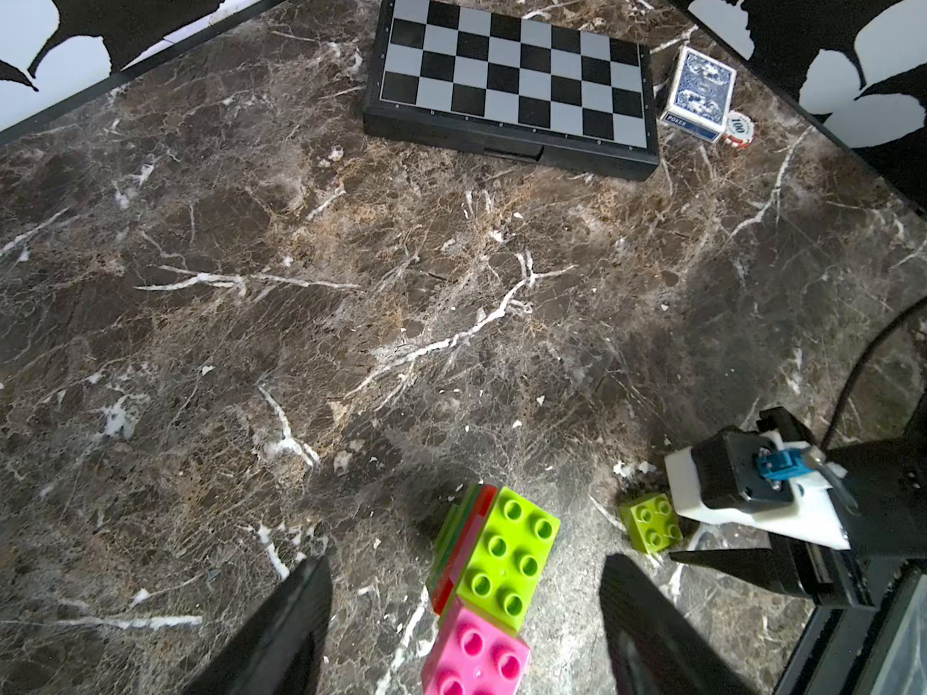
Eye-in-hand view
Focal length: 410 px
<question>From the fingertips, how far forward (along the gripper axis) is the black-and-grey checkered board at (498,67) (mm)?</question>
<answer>406 mm.</answer>
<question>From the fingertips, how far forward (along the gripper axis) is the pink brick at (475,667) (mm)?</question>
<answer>24 mm.</answer>
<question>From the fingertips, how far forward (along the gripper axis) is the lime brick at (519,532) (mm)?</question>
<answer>69 mm.</answer>
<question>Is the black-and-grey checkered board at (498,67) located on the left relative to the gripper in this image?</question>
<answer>No.</answer>
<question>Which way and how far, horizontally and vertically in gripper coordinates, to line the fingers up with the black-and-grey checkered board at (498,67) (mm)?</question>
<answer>Right by 40 mm; up by 129 mm.</answer>
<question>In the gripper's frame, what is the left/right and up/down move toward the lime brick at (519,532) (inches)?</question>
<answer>Right by 1.1 in; down by 2.8 in.</answer>
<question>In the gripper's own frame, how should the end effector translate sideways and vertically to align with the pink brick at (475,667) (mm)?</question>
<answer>Right by 6 mm; down by 85 mm.</answer>
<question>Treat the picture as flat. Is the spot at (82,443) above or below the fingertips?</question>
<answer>Above.</answer>
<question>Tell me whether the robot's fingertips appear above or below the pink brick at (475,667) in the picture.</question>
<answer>Above.</answer>
